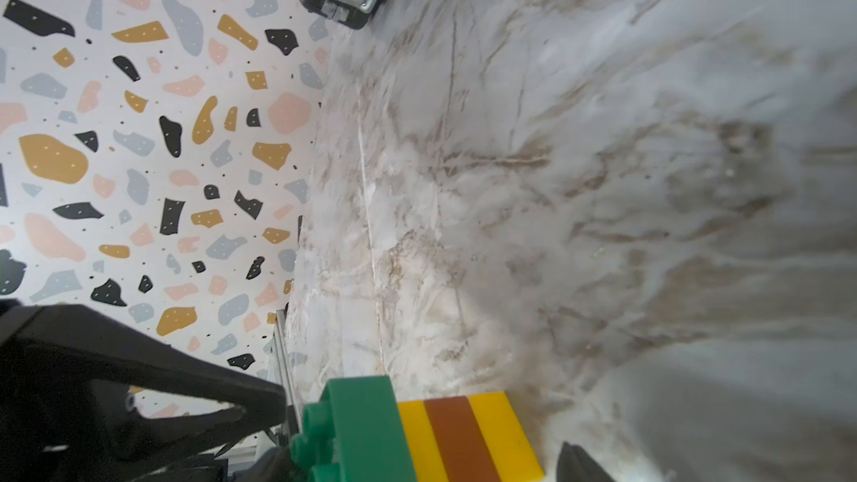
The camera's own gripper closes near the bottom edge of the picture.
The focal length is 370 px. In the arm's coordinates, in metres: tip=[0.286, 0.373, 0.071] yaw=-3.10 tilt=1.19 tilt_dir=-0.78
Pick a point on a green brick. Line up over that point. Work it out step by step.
Green brick: pixel (370, 441)
Spot straight below the gripper: (428, 465)
Offset right in the picture ≈ -0.008 m
Offset up in the picture ≈ 0.005 m
Picture right, in the arm's axes = (cos(yaw), sin(yaw)) = (cos(-3.10), sin(-3.10)) = (-0.999, -0.042)
Picture up, in the arm's axes = (-sin(yaw), cos(yaw)) = (0.042, -0.999)
Move = offset right · picture right + offset up · picture up = -0.008 · (-0.999, -0.042) + 0.005 · (0.042, -0.999) = (0.008, -0.005) m
Goal = tip + move = (0.286, 0.373) + (0.008, -0.005) = (0.294, 0.368) m
Length of the move = √(0.008² + (-0.005)²) = 0.009 m
Lined up before moving (within 0.02 m)? 0.009 < 0.02, so yes
